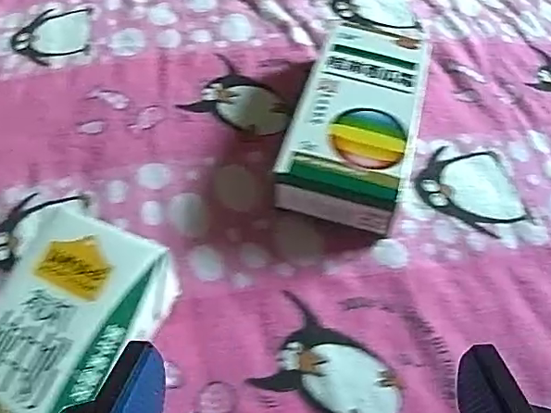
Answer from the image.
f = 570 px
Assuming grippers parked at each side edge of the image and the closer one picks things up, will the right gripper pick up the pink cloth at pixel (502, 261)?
Yes.
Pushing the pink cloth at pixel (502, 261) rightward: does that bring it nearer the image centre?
No.
